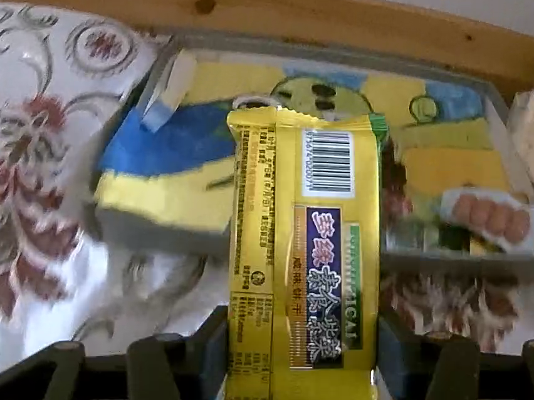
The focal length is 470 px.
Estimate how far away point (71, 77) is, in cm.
33.9
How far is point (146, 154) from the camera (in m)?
0.353
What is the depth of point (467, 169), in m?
0.417
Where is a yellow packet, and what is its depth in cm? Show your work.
Position in the image: (304, 232)
Endpoints: (230, 263), (379, 269)
Apparent span = sqrt((379 - 230)^2 + (269 - 263)^2) = 149 px
Actual span ≈ 4.6 cm
Distance from the camera = focal length * actual span / apparent span = 470 * 4.6 / 149 = 14.5 cm
